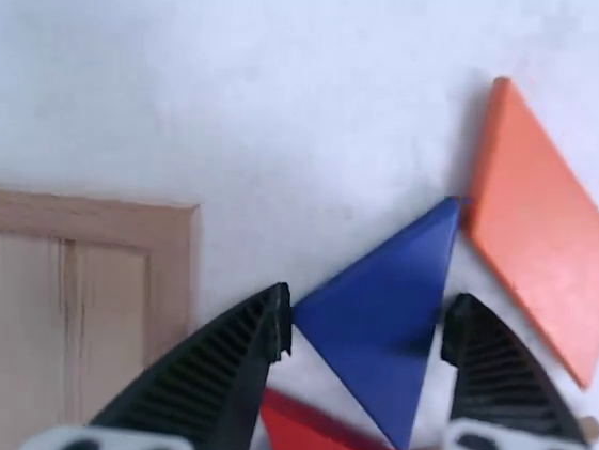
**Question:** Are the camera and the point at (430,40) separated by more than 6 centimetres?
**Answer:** yes

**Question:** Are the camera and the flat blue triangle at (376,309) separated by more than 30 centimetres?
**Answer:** no

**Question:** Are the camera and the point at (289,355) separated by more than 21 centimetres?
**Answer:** no

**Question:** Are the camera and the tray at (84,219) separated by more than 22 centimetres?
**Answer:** no

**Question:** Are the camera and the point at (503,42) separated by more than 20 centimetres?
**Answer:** no

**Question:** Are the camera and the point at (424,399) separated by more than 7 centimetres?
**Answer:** yes

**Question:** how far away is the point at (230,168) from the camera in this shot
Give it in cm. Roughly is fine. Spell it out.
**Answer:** eleven centimetres

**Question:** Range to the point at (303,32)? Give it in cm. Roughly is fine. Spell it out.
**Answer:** ten centimetres

